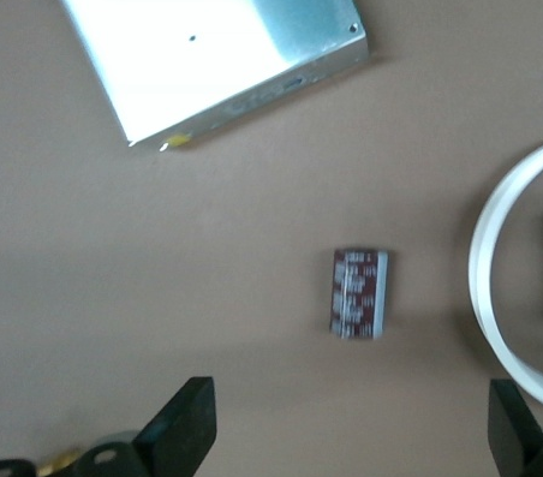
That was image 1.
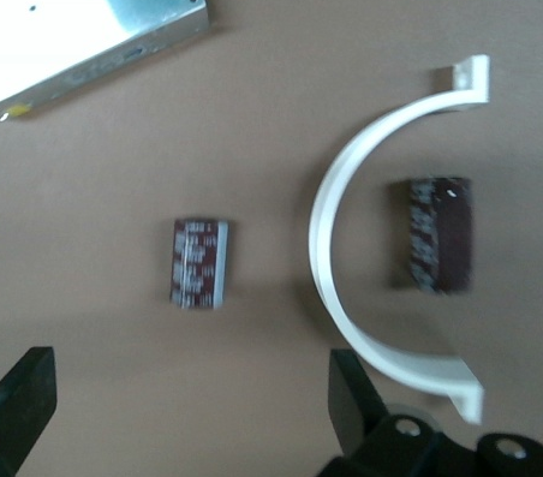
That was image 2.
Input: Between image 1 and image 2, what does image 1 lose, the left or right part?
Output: Right
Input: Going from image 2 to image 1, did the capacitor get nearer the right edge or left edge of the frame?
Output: Right edge
